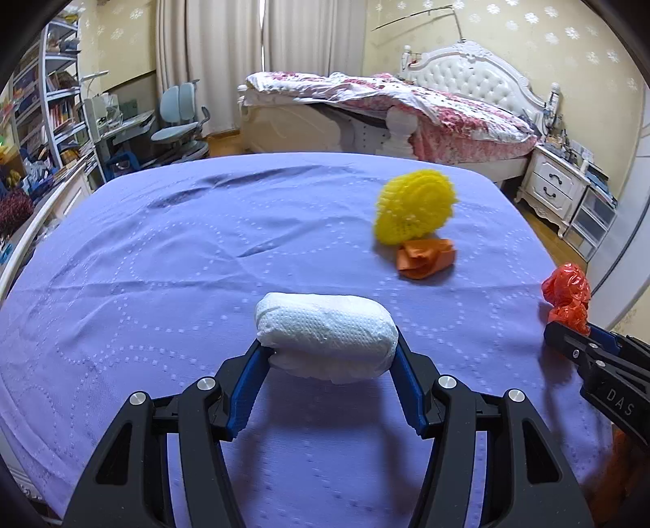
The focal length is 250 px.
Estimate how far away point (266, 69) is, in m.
1.986
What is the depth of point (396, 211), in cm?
18.2
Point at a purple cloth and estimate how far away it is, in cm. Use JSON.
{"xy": [141, 294], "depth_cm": 16.3}
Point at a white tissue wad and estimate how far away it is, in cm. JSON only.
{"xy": [335, 338], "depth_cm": 9.1}
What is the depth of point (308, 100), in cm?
84.2
